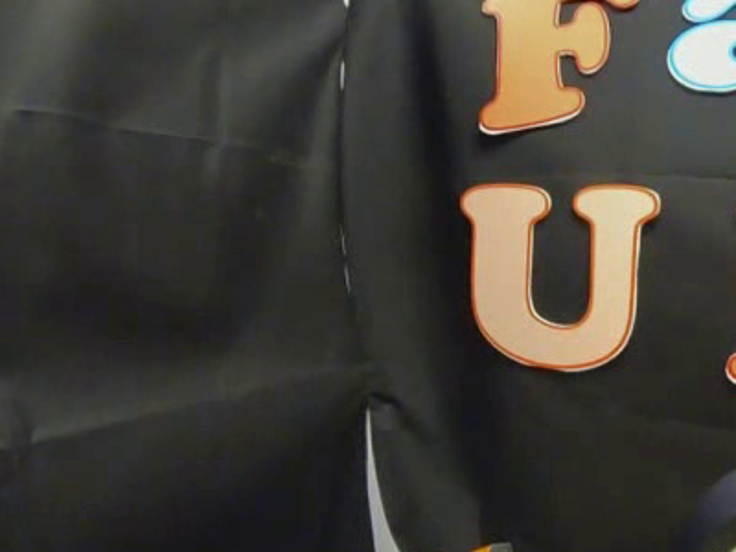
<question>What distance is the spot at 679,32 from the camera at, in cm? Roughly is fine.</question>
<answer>73 cm.</answer>
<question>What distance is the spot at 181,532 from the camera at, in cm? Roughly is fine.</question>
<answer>70 cm.</answer>
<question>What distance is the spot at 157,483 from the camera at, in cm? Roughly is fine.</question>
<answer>69 cm.</answer>
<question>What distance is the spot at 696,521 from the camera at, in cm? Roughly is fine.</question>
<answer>29 cm.</answer>
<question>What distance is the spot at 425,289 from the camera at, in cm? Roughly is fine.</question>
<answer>104 cm.</answer>
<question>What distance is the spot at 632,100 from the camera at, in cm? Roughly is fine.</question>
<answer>77 cm.</answer>
